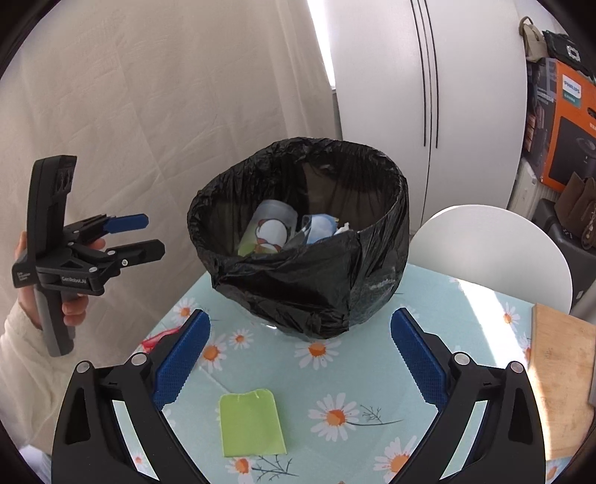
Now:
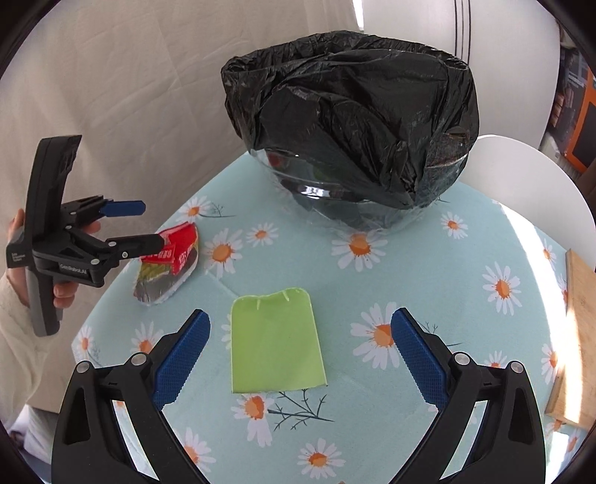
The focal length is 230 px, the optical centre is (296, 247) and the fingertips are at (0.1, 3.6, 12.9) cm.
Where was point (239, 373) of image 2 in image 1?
[228, 444]
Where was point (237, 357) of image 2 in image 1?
[226, 433]
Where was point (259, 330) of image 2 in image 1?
[239, 417]
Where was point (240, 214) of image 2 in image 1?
[223, 319]
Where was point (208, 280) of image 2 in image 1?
[201, 374]
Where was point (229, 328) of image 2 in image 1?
[219, 412]
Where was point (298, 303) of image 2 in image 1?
[265, 399]
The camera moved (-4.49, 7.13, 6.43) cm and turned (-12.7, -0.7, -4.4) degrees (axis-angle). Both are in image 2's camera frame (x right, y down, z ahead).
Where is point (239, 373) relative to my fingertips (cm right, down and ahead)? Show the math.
In image 1: (228, 444)
Lens distortion: too large to triangulate
Depth ≈ 16.4 cm
Right of the camera ≈ -4.7 cm
Down from the camera ≈ 10.4 cm
Offset = (right, down, depth) - fingertips = (-4.7, 10.4, 16.4) - (0.1, 3.6, 12.9) = (-4.8, 6.8, 3.5) cm
Between the fingers? no
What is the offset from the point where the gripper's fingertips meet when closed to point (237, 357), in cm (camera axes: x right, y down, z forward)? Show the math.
In image 1: (226, 433)
Lens distortion: too large to triangulate
Depth ≈ 17.0 cm
Right of the camera ≈ -5.0 cm
Down from the camera ≈ 9.1 cm
Offset = (right, down, depth) - fingertips = (-5.0, 9.1, 17.0) - (0.1, 3.6, 12.9) = (-5.1, 5.5, 4.1) cm
Between the fingers? no
